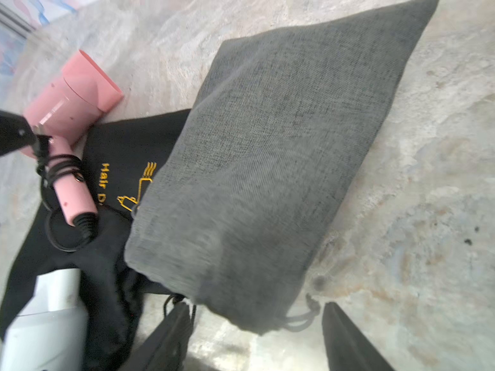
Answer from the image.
Is the pink hair dryer at pixel (x=72, y=102) left or right of the robot hand?
Answer: Left
How much should the claw move across and up or down to aim at the bulging grey pouch at pixel (x=281, y=166)?
Answer: Right by 1.5 cm; up by 3.4 cm
Still short of the pink hair dryer at pixel (x=72, y=102) after the jaws advance 55 cm straight ahead? Return a boolean.
Answer: False
Determine the axial distance between the fingertips and the bulging grey pouch at pixel (x=281, y=166).
Answer: 8.4 cm
Where is the pink hair dryer at pixel (x=72, y=102) vertically relative to where my hand is pointing, in the wrist camera image?
Answer: Up by 5.7 cm
